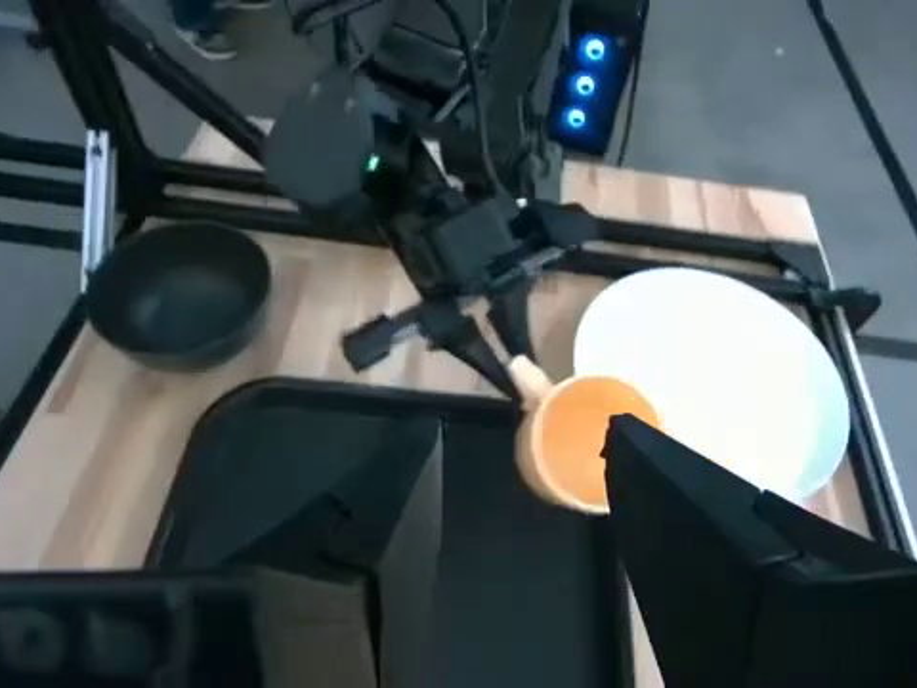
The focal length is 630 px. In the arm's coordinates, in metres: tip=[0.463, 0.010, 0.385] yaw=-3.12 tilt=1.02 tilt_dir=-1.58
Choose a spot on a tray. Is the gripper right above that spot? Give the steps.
Tray: at (530, 591)
Going straight down, the gripper lands: below the image
Error right in the image ≈ 0.048 m
Error up in the image ≈ 0.089 m
Image right, in the arm's axes = (cos(yaw), sin(yaw)) = (cos(-3.12), sin(-3.12)) = (-1.000, -0.022)
Image up, in the arm's axes = (-sin(yaw), cos(yaw)) = (0.022, -1.000)
Move = error right × image right + error up × image up = 0.048 × (-1.000, -0.022) + 0.089 × (0.022, -1.000) = (-0.046, -0.090) m
Goal = tip + move = (0.463, 0.010) + (-0.046, -0.090) = (0.417, -0.080) m
Length of the move = √((-0.046)² + (-0.090)²) = 0.101 m
Lined up (within 0.02 m)? 0.101 ≥ 0.02, so no
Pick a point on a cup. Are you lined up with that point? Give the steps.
Cup: at (572, 408)
Going straight down, the gripper lands: below the image
Error right in the image ≈ 0.059 m
Error up in the image ≈ 0.157 m
Image right, in the arm's axes = (cos(yaw), sin(yaw)) = (cos(-3.12), sin(-3.12)) = (-1.000, -0.022)
Image up, in the arm's axes = (-sin(yaw), cos(yaw)) = (0.022, -1.000)
Move = error right × image right + error up × image up = 0.059 × (-1.000, -0.022) + 0.157 × (0.022, -1.000) = (-0.056, -0.158) m
Goal = tip + move = (0.463, 0.010) + (-0.056, -0.158) = (0.407, -0.148) m
Length of the move = √((-0.056)² + (-0.158)²) = 0.168 m
Lined up (within 0.02 m)? 0.168 ≥ 0.02, so no
